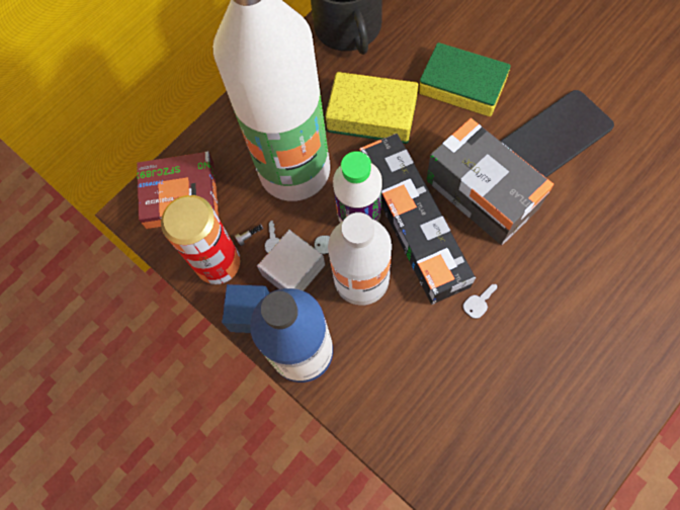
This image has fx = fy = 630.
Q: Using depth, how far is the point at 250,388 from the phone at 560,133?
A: 1.035 m
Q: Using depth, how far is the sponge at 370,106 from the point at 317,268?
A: 0.208 m
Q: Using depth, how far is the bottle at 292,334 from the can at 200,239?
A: 0.138 m
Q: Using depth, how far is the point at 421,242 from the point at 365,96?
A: 0.199 m
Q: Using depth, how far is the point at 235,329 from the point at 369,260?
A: 0.186 m
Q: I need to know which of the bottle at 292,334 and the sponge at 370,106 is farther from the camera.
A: the sponge
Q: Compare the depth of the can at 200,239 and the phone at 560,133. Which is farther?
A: the phone
